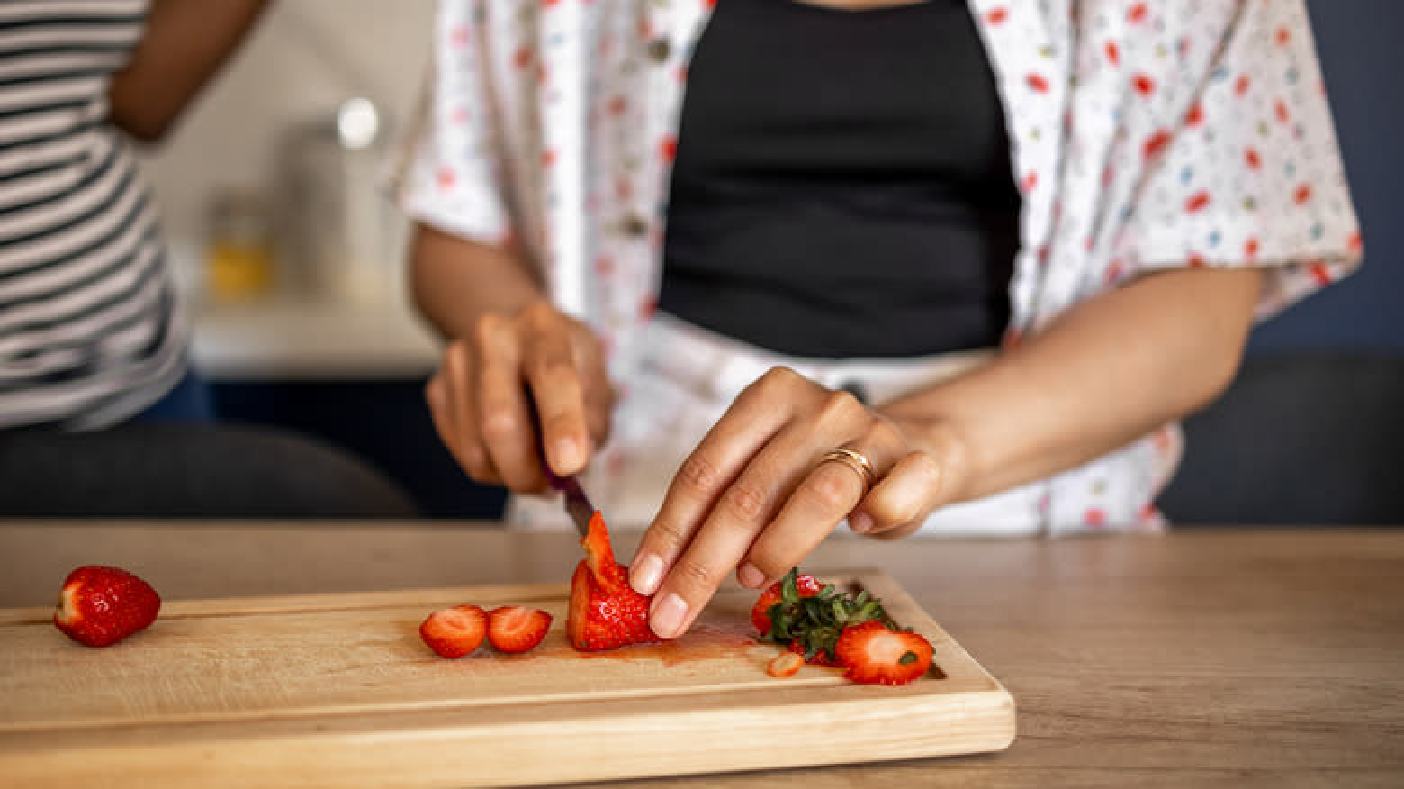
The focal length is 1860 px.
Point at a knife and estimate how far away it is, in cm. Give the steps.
Location: (562, 481)
Endpoints: (528, 391), (587, 532)
Size in pixels = √((587 − 528)² + (532 − 391)²) = 153 px
Physical size ≈ 7.0 cm
Depth = focal length × physical size ÷ size in pixels = 1860 × 7.0 ÷ 153 = 85.1 cm
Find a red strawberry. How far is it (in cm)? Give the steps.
Location: (605, 598)
Endpoints: (591, 517), (612, 647)
Size in pixels = √((612 − 591)² + (647 − 517)²) = 132 px
Physical size ≈ 5.4 cm
Depth = focal length × physical size ÷ size in pixels = 1860 × 5.4 ÷ 132 = 76.1 cm
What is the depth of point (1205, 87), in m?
0.967
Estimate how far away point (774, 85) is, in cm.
100.1
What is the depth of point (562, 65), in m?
1.033
